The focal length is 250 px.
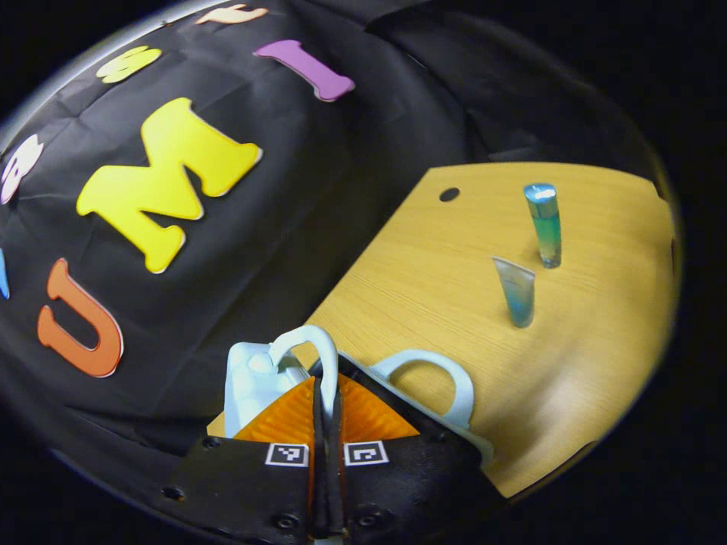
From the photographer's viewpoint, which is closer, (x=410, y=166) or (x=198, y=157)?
(x=198, y=157)

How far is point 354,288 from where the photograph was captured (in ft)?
1.716

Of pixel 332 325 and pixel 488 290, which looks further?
pixel 332 325

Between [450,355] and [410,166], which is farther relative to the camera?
[410,166]

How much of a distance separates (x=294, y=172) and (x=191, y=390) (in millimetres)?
662

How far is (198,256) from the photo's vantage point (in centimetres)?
39.7

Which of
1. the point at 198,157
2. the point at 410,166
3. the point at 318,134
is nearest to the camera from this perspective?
the point at 198,157

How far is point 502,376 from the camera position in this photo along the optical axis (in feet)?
0.762

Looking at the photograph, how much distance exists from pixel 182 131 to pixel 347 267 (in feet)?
1.753

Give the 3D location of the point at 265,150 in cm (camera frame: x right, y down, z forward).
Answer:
(-18.8, -28.6, 40.5)

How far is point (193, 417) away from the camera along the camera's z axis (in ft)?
1.503

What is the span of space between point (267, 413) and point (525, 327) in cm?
30.0

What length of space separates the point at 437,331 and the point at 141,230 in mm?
573

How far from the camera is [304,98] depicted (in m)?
0.406

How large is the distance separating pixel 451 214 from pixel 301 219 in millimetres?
318

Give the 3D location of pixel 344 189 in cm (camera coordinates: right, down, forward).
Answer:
(-3.8, -21.8, 53.1)

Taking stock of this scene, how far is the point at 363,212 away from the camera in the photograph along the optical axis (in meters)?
0.579

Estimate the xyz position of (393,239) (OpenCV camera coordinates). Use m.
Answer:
(0.070, -0.085, 0.547)

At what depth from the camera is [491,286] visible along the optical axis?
32.5 cm

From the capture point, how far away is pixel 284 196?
0.456 meters

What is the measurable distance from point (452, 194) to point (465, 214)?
94mm

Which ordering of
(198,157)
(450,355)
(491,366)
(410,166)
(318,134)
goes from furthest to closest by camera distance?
1. (410,166)
2. (318,134)
3. (198,157)
4. (450,355)
5. (491,366)

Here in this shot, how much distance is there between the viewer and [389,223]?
598 millimetres
